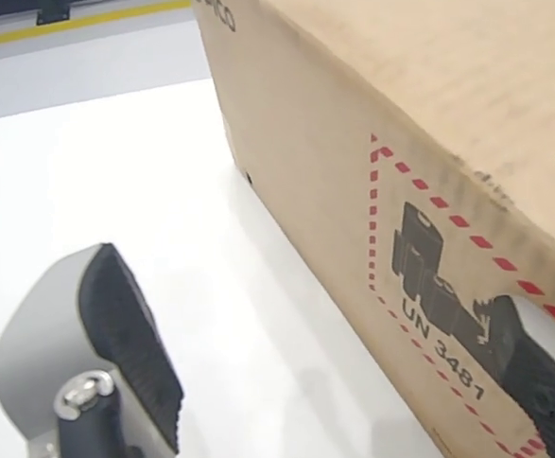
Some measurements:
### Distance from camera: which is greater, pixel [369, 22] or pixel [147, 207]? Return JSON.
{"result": "pixel [147, 207]"}

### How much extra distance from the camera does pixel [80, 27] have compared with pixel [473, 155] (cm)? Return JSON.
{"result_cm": 199}

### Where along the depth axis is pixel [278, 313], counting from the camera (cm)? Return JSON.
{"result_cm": 28}

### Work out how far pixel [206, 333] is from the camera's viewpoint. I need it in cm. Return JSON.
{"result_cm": 27}

